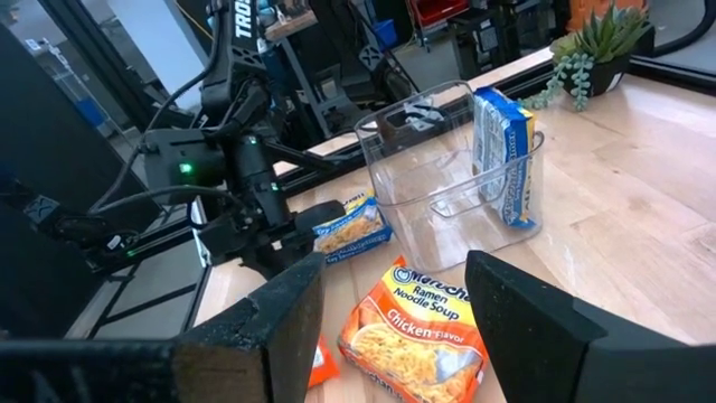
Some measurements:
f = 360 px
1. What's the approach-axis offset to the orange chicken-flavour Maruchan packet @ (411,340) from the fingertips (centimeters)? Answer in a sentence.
The orange chicken-flavour Maruchan packet @ (411,340) is 14.4 cm ahead.
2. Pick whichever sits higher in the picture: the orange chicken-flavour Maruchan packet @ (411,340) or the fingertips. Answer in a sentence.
In the picture, the fingertips appear higher than the orange chicken-flavour Maruchan packet @ (411,340).
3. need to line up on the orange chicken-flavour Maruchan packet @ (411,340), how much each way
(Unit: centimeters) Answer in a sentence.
It needs 3.1 cm to the right and 15.6 cm down.
